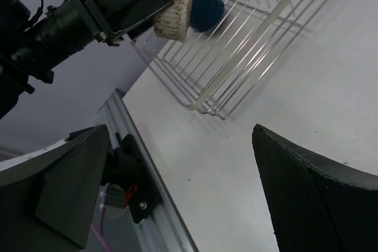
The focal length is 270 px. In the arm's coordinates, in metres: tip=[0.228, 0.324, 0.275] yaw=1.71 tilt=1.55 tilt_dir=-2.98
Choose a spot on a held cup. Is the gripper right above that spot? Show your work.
Held cup: at (174, 12)
Where the gripper would land: (329, 216)
Offset right in the image: about -0.042 m
Offset up in the image: about 0.190 m
Image right, in the arm's axes = (cos(yaw), sin(yaw)) = (cos(1.71), sin(1.71)) = (-0.139, 0.990)
Image up, in the arm's axes = (-sin(yaw), cos(yaw)) = (-0.990, -0.139)
Move = offset right * image right + offset up * image up = -0.042 * (-0.139, 0.990) + 0.190 * (-0.990, -0.139) = (-0.182, -0.068) m
Target = tip + move = (0.228, 0.324) + (-0.182, -0.068) = (0.046, 0.256) m
Distance to move = sqrt((-0.182)^2 + (-0.068)^2) = 0.194 m
Lined up (within 0.02 m)? 0.194 >= 0.02, so no
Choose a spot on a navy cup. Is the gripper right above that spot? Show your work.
Navy cup: at (204, 3)
Where the gripper would land: (329, 216)
Offset right in the image: about -0.080 m
Offset up in the image: about 0.392 m
Image right, in the arm's axes = (cos(yaw), sin(yaw)) = (cos(1.71), sin(1.71)) = (-0.139, 0.990)
Image up, in the arm's axes = (-sin(yaw), cos(yaw)) = (-0.990, -0.139)
Move = offset right * image right + offset up * image up = -0.080 * (-0.139, 0.990) + 0.392 * (-0.990, -0.139) = (-0.377, -0.134) m
Target = tip + move = (0.228, 0.324) + (-0.377, -0.134) = (-0.149, 0.190) m
Distance to move = sqrt((-0.377)^2 + (-0.134)^2) = 0.400 m
Lined up (within 0.02 m)? 0.400 >= 0.02, so no
